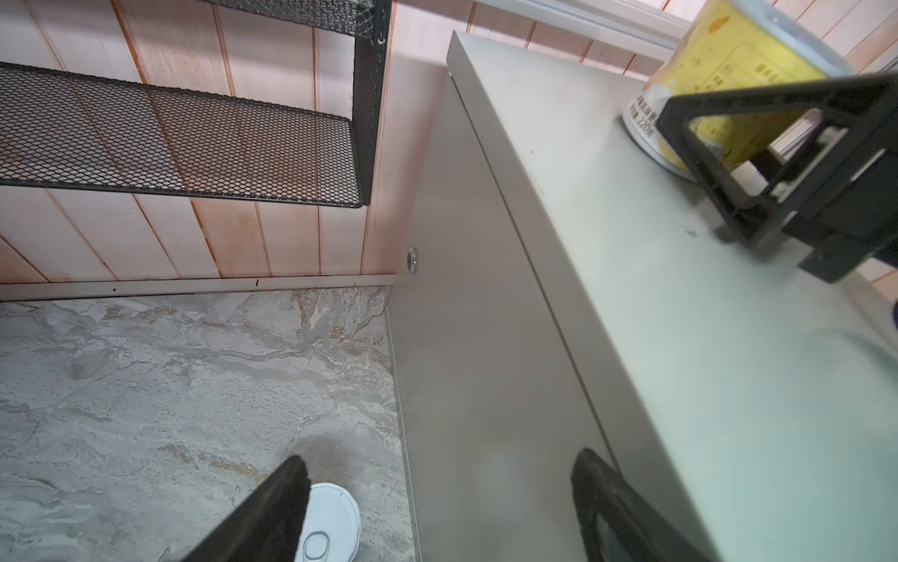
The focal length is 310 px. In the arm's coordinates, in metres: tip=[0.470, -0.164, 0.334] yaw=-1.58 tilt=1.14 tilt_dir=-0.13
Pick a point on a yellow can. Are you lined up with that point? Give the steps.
Yellow can: at (719, 73)
Where the gripper would land if lowered vertically: (361, 531)
Gap right in the picture ~ 0.122 m
Gap up in the picture ~ 0.152 m
Picture right, in the arm's axes = (cos(yaw), sin(yaw)) = (cos(-1.58), sin(-1.58)) = (-0.009, -1.000)
Picture up, in the arm's axes = (-sin(yaw), cos(yaw)) = (1.000, -0.009)
Move = gap right * picture right + gap up * picture up = 0.122 * (-0.009, -1.000) + 0.152 * (1.000, -0.009) = (0.151, -0.123) m
Goal = tip + move = (0.470, -0.164) + (0.151, -0.123) = (0.621, -0.287) m
Distance to move = sqrt(0.151**2 + (-0.123)**2) = 0.195 m
Lined up (within 0.02 m)? 0.195 >= 0.02, so no
